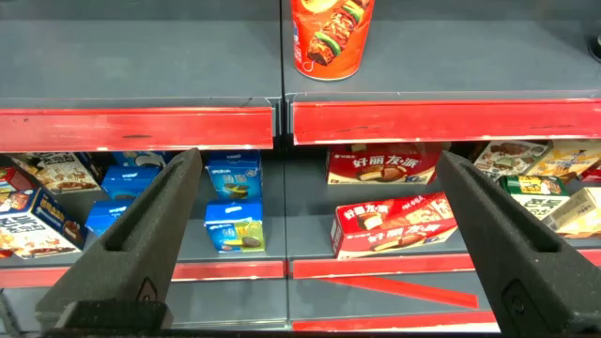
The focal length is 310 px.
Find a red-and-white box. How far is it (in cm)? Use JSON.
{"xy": [387, 225], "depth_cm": 54.1}
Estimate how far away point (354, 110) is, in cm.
28.6
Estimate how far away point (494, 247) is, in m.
0.087
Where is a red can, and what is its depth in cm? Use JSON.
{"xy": [331, 22], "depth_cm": 25.7}
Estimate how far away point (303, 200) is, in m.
0.681
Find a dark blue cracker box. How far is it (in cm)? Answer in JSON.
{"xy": [232, 165], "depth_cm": 58.2}
